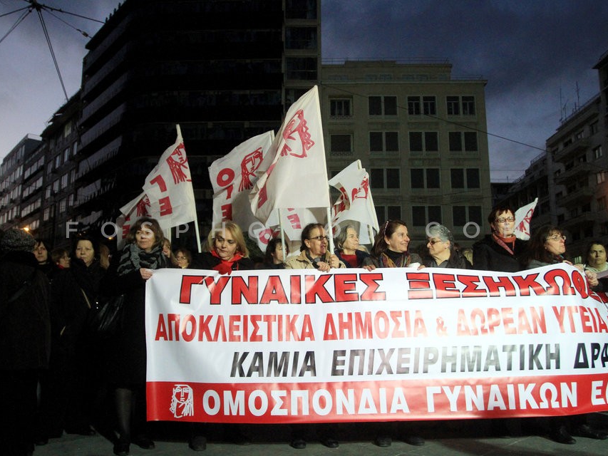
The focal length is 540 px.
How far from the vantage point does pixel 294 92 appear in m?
44.7

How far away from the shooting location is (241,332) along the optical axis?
441 centimetres

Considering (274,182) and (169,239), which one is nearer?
(274,182)

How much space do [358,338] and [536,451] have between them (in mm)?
1560

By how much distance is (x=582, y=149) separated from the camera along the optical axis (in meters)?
59.6

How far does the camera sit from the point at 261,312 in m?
4.47

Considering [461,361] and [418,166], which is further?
[418,166]

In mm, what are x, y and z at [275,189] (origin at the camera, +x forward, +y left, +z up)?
(5429, 288, 385)

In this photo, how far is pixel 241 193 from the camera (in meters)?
8.40

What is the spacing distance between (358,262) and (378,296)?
4.02 feet

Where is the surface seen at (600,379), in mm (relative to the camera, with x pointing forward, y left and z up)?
(4470, -2432, -1243)

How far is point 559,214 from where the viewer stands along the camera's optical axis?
220 feet

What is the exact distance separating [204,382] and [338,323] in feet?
3.86

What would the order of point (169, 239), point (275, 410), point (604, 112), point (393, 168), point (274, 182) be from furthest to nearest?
point (604, 112) → point (393, 168) → point (169, 239) → point (274, 182) → point (275, 410)

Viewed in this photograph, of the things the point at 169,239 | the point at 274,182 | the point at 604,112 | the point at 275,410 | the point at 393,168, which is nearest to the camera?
the point at 275,410

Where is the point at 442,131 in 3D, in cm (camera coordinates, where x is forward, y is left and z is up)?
(4278, -1097, 763)

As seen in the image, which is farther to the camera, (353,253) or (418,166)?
(418,166)

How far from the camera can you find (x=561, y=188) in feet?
220

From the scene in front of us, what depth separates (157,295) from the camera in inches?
179

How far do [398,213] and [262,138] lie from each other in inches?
1316

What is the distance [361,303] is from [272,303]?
0.74m

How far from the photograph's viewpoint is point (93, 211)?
5038 cm

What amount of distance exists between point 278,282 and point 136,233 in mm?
1288
